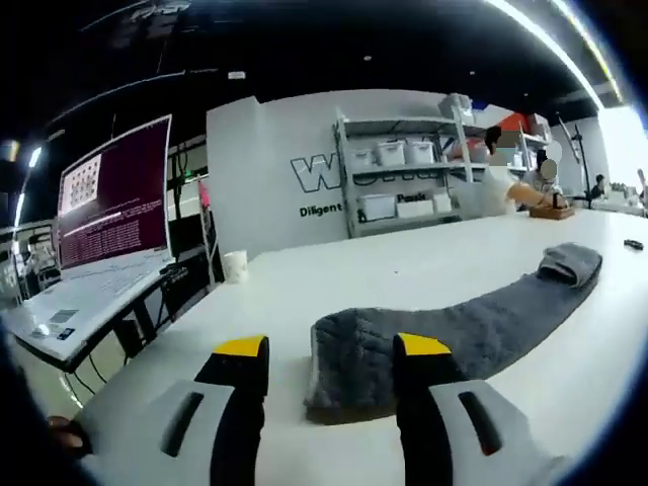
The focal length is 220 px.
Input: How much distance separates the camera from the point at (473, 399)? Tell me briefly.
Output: 0.04 meters from the camera.
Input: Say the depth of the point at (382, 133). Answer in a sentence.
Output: It's about 2.52 meters away.
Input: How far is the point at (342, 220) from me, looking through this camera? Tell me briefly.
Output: About 2.74 meters from the camera.
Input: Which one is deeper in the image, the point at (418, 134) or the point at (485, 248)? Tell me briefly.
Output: The point at (418, 134), I'd say.
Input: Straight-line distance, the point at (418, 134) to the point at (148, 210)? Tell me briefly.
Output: About 3.21 meters, straight-line.
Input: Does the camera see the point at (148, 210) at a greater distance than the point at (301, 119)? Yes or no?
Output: no
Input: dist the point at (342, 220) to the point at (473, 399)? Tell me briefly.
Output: Just about 2.72 meters.
